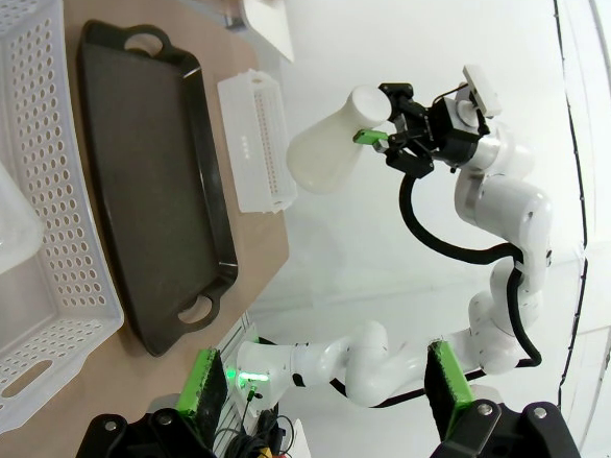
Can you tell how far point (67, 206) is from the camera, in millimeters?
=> 263 millimeters
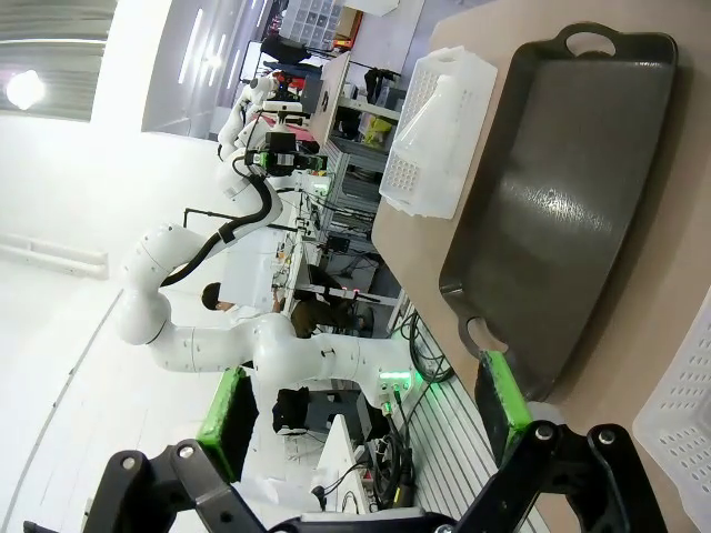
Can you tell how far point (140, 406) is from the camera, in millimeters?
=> 2628 millimeters
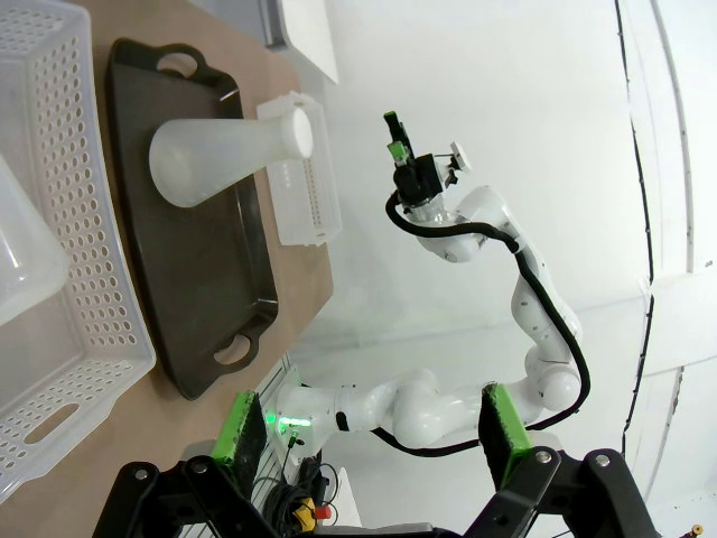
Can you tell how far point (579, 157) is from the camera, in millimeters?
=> 1434 millimeters
